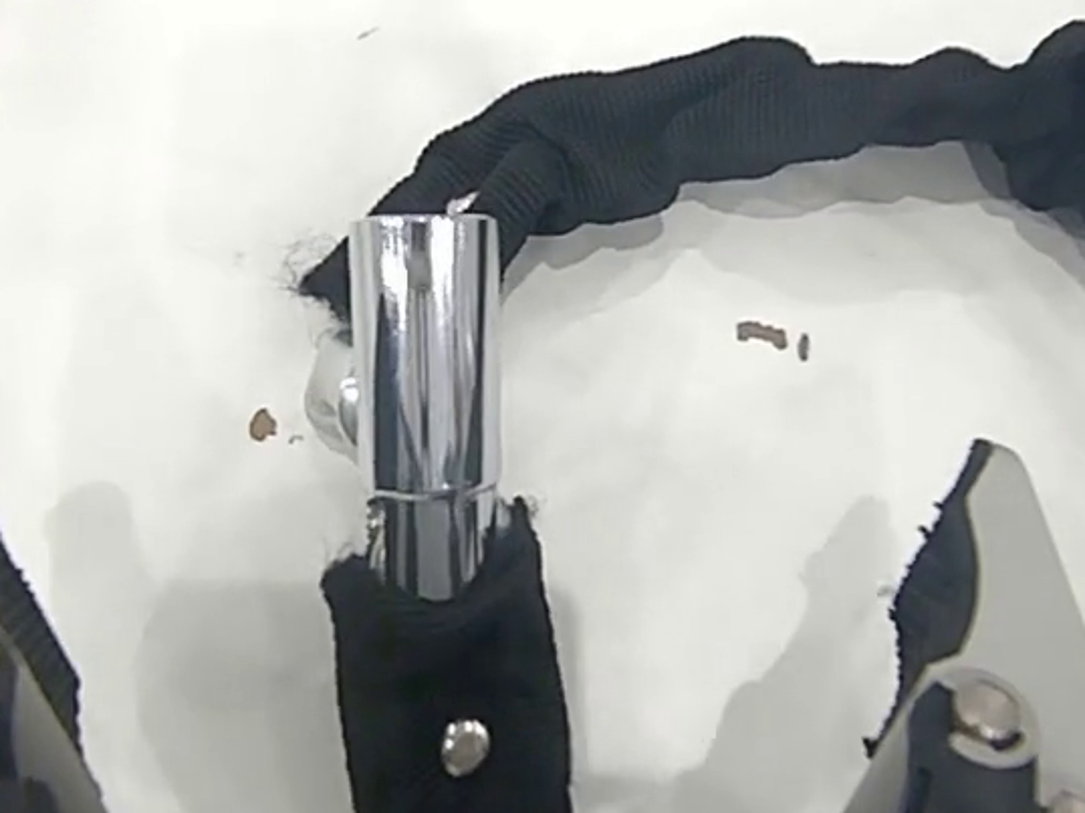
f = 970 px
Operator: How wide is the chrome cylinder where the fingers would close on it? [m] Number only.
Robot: 0.018
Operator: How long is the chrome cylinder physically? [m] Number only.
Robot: 0.047
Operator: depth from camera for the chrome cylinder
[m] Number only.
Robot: 0.116
